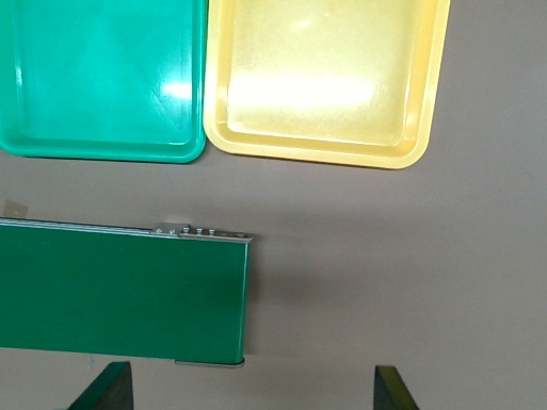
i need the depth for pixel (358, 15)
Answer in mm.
Around 490 millimeters.
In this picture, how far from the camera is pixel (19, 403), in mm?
Roughly 573 millimeters from the viewpoint.
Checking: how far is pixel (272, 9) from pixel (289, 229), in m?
0.264 meters
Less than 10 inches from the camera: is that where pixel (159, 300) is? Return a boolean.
False
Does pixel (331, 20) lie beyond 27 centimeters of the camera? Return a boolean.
True
